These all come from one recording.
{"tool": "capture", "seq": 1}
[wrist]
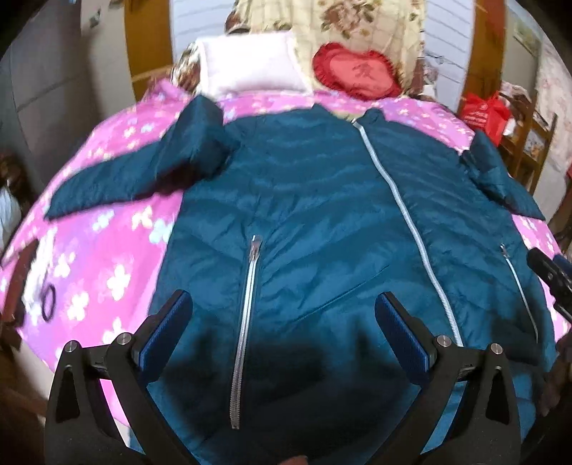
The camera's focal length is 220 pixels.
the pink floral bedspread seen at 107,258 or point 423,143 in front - The pink floral bedspread seen at 107,258
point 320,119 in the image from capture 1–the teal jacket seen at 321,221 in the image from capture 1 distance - 29 centimeters
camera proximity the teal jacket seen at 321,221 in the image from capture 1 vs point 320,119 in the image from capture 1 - The teal jacket seen at 321,221 in the image from capture 1
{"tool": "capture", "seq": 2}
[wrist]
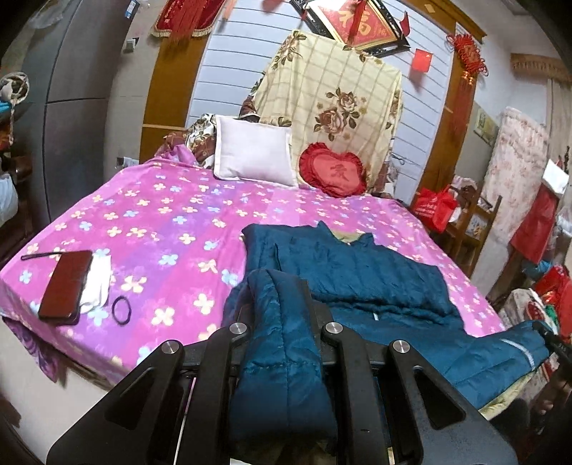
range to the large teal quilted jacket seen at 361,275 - 37 centimeters
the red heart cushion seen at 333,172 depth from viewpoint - 126 centimeters
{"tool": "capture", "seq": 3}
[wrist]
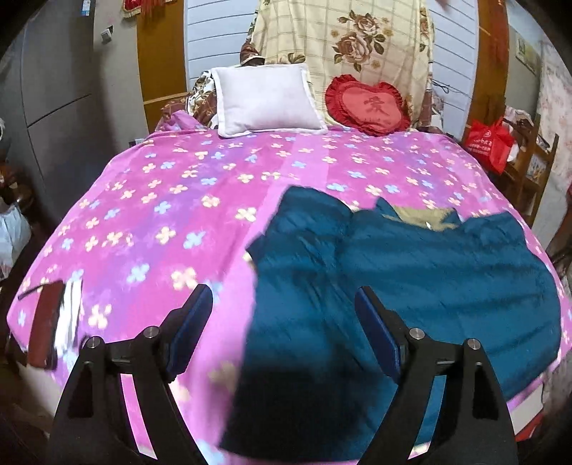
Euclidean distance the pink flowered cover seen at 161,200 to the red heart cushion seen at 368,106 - 98 centimeters
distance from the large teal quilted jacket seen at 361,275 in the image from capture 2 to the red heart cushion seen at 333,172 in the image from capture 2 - 100 centimeters
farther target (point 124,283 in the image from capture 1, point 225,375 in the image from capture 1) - Point 124,283 in the image from capture 1
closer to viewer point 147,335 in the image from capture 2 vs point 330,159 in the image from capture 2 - Point 147,335 in the image from capture 2
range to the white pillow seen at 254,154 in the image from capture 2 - 97 centimeters
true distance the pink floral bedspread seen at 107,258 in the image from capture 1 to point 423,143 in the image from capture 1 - 60 centimeters
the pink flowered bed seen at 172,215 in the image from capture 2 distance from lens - 53 centimeters
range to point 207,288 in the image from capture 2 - 36 centimeters
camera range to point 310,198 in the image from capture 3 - 29 centimeters
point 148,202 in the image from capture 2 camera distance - 55 centimeters
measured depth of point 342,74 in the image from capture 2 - 102 centimeters
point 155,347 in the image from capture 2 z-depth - 23 centimeters
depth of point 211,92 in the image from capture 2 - 114 centimeters
